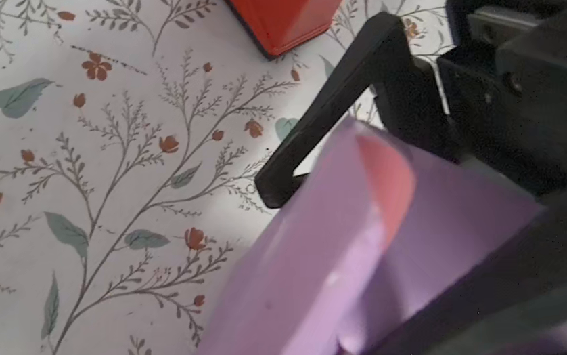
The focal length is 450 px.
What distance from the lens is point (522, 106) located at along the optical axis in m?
0.140

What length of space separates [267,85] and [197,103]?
52 mm

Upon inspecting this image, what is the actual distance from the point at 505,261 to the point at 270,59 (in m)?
0.234

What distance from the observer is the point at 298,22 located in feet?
0.934

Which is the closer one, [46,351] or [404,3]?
[46,351]

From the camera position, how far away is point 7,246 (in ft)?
0.653

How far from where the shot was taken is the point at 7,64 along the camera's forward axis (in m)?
0.229

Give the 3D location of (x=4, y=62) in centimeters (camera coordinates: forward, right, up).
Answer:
(22.9, -15.5, 6.0)

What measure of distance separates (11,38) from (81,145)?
0.073 m

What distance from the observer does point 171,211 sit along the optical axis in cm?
24.2

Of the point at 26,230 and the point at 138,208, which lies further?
the point at 138,208

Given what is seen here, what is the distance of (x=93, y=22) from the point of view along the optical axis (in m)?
0.262

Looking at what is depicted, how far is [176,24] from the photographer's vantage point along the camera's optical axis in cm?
28.7

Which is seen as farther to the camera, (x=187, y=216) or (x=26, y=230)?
(x=187, y=216)

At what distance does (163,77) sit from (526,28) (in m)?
0.188

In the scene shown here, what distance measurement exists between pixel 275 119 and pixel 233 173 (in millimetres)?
48

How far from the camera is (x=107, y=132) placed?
0.241 metres

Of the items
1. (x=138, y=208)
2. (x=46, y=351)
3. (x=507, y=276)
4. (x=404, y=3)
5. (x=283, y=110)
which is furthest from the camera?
(x=404, y=3)

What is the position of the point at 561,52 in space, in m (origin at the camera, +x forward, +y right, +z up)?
(0.120, 0.063, 0.027)

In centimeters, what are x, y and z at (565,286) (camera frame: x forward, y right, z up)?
(8.8, 4.7, -1.7)

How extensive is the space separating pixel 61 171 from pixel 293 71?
0.539 feet

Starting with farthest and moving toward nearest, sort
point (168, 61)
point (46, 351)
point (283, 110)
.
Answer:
point (283, 110) → point (168, 61) → point (46, 351)

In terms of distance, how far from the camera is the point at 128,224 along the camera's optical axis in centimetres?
22.9
